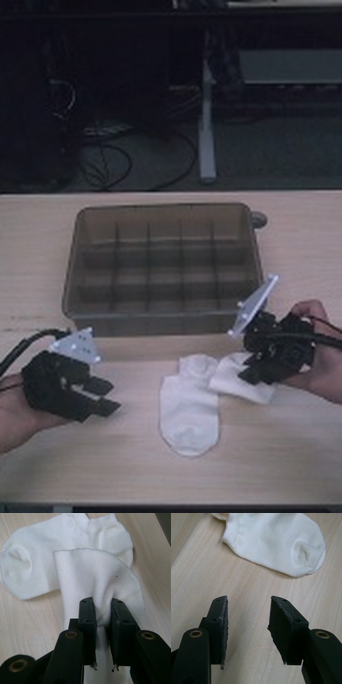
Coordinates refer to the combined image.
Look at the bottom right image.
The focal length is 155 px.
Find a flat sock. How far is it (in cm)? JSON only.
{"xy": [277, 541], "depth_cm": 17.9}
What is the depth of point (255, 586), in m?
0.162
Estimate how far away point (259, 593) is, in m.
0.161
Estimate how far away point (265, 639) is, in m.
0.148
